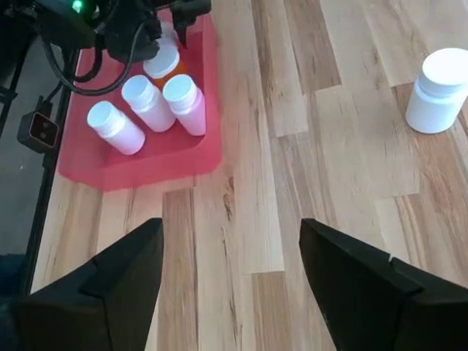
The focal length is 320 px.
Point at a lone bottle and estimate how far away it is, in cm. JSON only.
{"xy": [443, 90], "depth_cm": 24.4}
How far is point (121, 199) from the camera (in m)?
0.40
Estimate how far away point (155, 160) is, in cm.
33.2
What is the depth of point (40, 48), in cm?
232.1
